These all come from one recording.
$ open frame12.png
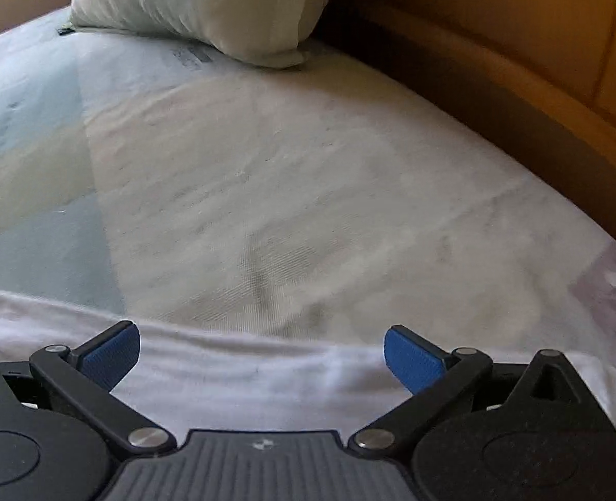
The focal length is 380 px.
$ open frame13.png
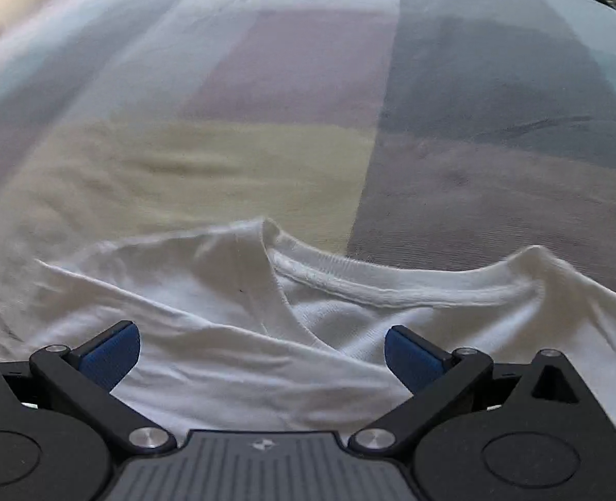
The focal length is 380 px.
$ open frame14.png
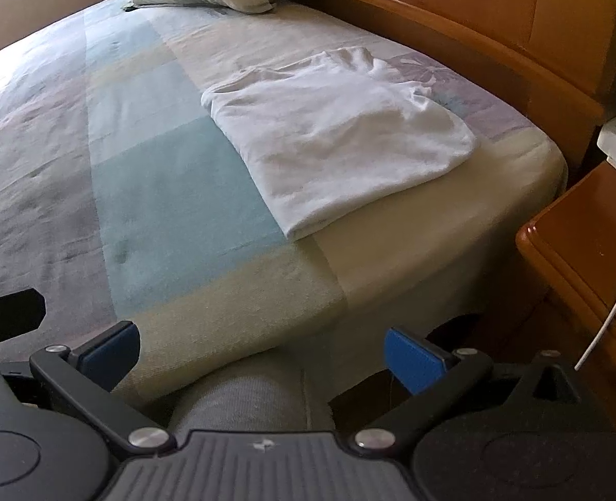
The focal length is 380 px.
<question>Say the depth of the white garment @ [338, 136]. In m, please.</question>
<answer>roughly 0.362 metres</answer>
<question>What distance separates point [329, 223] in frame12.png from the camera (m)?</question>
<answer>roughly 0.239 metres</answer>
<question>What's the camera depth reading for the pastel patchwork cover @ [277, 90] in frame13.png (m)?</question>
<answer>roughly 0.316 metres</answer>
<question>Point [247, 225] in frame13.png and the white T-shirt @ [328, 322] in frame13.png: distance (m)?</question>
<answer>roughly 0.076 metres</answer>
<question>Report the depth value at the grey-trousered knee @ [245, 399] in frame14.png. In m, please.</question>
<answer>roughly 0.258 metres</answer>
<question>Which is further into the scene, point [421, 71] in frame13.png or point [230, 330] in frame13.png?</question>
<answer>point [421, 71] in frame13.png</answer>
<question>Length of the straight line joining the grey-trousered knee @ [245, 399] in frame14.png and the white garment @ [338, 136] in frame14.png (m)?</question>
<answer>roughly 0.251 metres</answer>
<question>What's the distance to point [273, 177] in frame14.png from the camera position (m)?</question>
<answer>roughly 0.335 metres</answer>
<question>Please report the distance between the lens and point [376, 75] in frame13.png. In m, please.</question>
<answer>roughly 0.313 metres</answer>
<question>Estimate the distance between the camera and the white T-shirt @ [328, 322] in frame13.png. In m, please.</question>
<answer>roughly 0.192 metres</answer>
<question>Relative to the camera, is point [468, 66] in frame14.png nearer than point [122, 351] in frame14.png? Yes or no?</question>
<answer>no</answer>
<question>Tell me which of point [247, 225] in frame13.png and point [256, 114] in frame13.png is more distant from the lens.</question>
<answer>point [256, 114] in frame13.png</answer>
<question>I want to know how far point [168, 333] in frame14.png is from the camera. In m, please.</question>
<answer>roughly 0.279 metres</answer>
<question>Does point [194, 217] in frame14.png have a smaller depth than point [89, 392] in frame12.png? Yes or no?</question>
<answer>no</answer>
